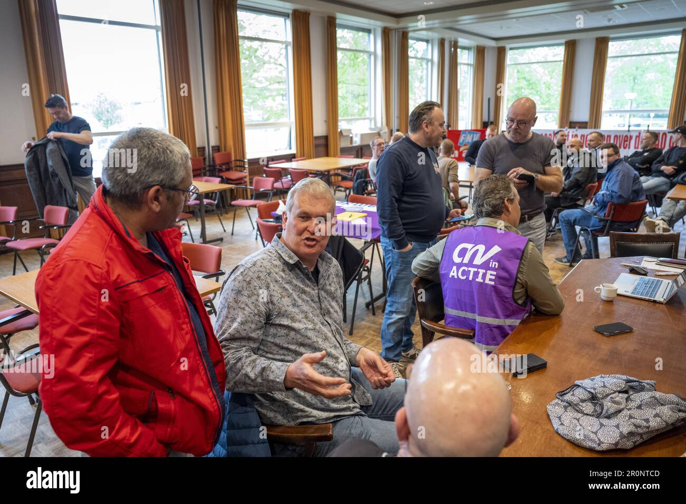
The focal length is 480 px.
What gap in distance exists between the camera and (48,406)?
1.12 m

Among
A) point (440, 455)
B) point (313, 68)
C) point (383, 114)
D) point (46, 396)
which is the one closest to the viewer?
point (440, 455)

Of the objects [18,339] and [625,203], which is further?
[625,203]

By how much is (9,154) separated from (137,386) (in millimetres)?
6677

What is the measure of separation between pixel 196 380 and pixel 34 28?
690cm

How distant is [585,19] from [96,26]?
37.5 ft

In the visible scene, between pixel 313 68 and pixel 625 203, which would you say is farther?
pixel 313 68

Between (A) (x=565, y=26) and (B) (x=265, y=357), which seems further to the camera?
(A) (x=565, y=26)

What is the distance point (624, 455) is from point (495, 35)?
1643cm

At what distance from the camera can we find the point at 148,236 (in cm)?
146

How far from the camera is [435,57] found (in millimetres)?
14250

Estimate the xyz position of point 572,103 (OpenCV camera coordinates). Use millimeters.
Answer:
(7218, -4693, 14961)

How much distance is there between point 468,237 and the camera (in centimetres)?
222

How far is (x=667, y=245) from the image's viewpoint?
3.03 metres

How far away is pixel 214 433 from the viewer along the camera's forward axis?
4.64 ft

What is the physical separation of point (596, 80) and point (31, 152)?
584 inches

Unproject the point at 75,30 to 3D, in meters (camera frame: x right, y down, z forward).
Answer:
(-3.90, -3.24, 6.94)

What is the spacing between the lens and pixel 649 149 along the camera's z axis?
26.1 feet

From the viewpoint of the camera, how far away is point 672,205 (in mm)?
6109

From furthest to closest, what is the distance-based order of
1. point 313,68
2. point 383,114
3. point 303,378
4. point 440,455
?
point 383,114
point 313,68
point 303,378
point 440,455

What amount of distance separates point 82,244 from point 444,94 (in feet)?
48.5

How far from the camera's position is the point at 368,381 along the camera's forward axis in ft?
6.01

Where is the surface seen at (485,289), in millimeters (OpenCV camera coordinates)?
(638, 167, 2131)
